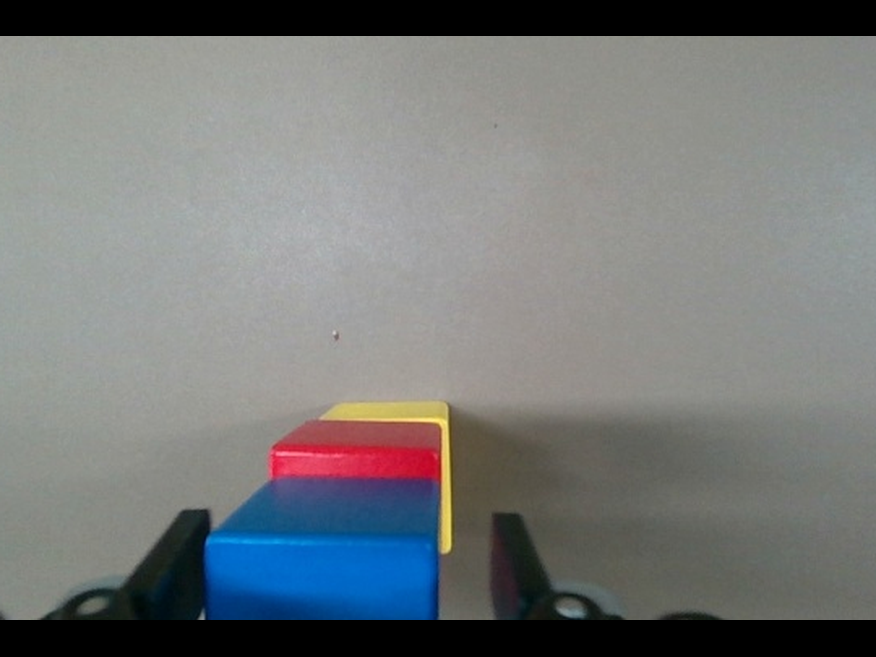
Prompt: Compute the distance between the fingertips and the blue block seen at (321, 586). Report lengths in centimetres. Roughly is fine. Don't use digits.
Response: Four centimetres.

